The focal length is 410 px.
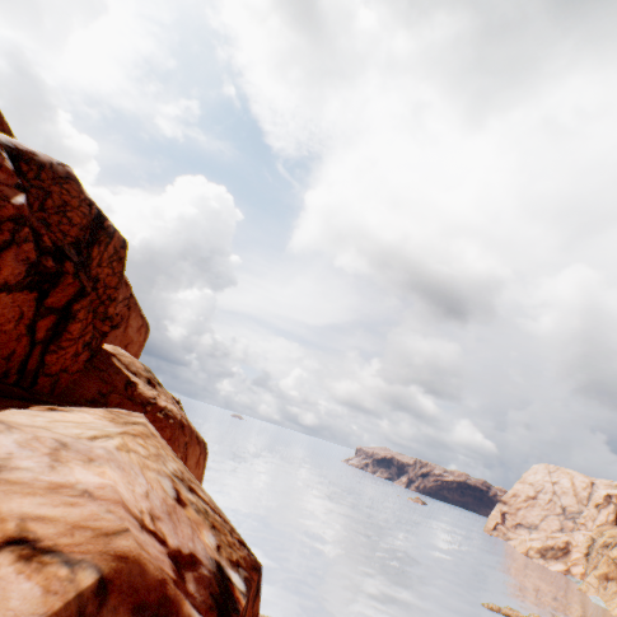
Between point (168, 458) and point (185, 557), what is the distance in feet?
10.1

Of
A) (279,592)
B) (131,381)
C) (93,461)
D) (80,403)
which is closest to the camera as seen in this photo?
(93,461)

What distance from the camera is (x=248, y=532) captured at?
6028cm

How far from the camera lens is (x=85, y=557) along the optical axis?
15.3 feet

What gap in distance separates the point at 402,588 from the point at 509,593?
91.9ft

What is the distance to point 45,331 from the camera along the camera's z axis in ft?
45.2

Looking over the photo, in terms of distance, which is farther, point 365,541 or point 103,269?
point 365,541

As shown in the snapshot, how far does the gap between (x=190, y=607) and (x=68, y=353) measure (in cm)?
1244

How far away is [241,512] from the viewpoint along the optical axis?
69640 millimetres

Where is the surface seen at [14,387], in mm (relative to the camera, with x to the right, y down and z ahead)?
(-7023, 1866, 9847)

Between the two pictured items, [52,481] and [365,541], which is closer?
[52,481]

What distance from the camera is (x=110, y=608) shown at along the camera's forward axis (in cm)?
444

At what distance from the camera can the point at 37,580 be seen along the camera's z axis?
4238 millimetres

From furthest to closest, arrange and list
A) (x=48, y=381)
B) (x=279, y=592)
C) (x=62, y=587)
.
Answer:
1. (x=279, y=592)
2. (x=48, y=381)
3. (x=62, y=587)

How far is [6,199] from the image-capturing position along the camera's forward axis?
37.5 feet

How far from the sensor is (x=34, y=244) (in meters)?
12.6

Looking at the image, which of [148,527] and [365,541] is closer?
[148,527]

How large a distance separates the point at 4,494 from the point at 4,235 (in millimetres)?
9051

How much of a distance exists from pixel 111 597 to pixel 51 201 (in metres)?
13.5

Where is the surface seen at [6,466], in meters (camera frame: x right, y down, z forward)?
(-4.17, 2.17, 5.74)

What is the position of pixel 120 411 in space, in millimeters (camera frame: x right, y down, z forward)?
(-4802, 2609, 10521)

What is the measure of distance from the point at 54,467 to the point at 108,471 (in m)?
0.74

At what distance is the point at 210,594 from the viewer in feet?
19.8
